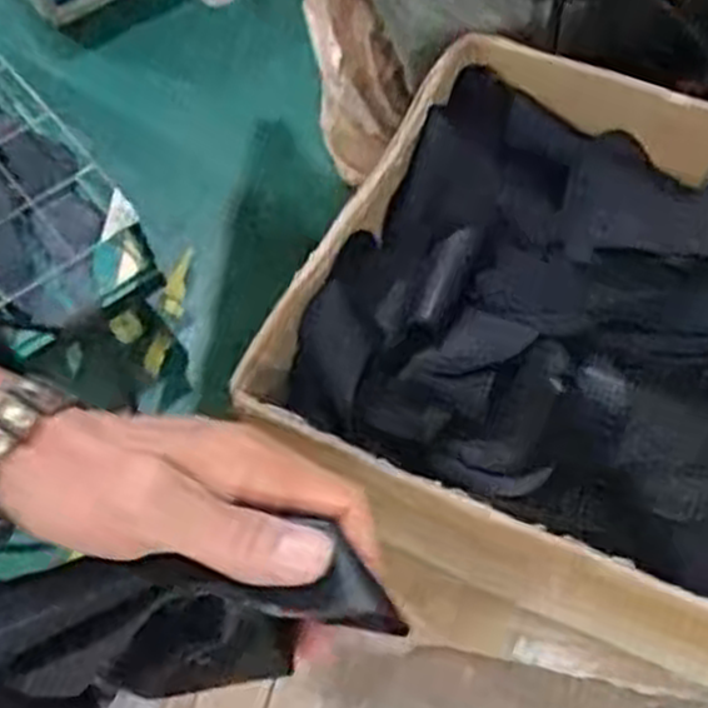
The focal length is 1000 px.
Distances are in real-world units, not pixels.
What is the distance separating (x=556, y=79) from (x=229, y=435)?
13.32 inches

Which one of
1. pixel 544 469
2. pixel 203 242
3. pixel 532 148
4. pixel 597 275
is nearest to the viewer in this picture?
pixel 544 469

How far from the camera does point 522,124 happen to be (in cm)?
61.4

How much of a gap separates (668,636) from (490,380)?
153 millimetres

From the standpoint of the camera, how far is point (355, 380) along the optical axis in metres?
0.524

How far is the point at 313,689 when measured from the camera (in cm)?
56.3

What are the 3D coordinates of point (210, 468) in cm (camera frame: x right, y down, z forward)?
(-4.8, 4.0, 35.1)

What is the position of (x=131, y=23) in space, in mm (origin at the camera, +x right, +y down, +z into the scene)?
(-403, -610, 1974)

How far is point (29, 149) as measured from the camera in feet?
5.069

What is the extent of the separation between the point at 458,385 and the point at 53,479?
0.224m

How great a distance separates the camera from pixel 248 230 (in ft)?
6.182

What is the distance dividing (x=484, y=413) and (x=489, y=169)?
156 mm

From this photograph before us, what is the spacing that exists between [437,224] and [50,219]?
1.051 m

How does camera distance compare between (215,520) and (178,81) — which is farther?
(178,81)

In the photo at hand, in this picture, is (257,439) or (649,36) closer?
(257,439)

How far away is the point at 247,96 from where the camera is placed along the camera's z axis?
1.866 meters

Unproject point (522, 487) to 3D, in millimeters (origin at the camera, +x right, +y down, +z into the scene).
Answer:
(83, 66, 485)

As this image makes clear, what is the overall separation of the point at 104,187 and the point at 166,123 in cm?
45.1

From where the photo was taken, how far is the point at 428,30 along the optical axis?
1.195m

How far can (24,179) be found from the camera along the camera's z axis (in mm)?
1522

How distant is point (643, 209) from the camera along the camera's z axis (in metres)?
0.564

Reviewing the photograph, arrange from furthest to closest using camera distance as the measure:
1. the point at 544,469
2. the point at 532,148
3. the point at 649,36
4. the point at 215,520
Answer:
the point at 649,36, the point at 532,148, the point at 544,469, the point at 215,520
